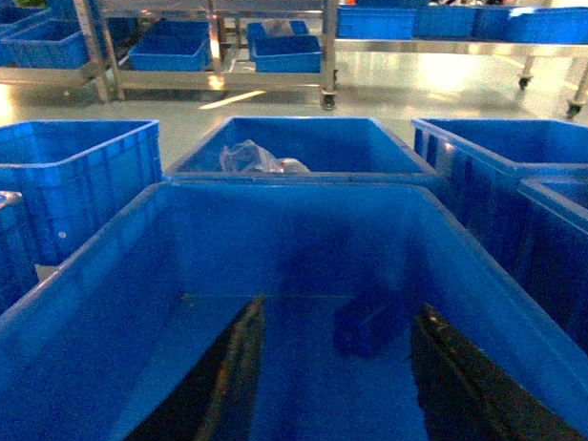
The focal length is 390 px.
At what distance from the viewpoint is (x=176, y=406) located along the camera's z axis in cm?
6.5

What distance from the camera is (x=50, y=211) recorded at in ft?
1.823

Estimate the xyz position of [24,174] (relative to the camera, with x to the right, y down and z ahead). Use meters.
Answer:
(-0.362, -0.062, 0.528)

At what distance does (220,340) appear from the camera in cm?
8.3

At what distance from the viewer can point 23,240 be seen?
43.9 centimetres

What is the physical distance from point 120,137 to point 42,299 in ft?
1.794

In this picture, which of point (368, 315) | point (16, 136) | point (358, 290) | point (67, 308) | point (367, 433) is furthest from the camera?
point (16, 136)

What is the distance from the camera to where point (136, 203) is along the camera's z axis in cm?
39.5

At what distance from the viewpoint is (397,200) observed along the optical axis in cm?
45.5

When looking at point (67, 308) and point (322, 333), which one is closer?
point (67, 308)

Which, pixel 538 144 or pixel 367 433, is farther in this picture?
pixel 538 144

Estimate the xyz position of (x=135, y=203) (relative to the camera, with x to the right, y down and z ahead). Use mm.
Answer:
(-161, -17, 395)

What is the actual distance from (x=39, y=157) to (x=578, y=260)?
3.444 feet

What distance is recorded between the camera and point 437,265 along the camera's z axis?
362 mm

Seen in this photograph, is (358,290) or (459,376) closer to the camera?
(459,376)

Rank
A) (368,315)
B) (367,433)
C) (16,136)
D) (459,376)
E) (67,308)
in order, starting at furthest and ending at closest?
(16,136)
(368,315)
(367,433)
(67,308)
(459,376)

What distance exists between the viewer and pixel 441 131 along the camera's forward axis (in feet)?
2.371

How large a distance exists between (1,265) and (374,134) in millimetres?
674

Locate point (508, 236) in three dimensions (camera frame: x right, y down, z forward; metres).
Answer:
(0.280, 0.021, 0.495)

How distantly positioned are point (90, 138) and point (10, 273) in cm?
58.2

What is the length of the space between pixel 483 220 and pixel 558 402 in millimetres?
405

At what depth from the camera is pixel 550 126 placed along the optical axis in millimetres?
885

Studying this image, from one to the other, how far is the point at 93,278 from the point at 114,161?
1.489ft
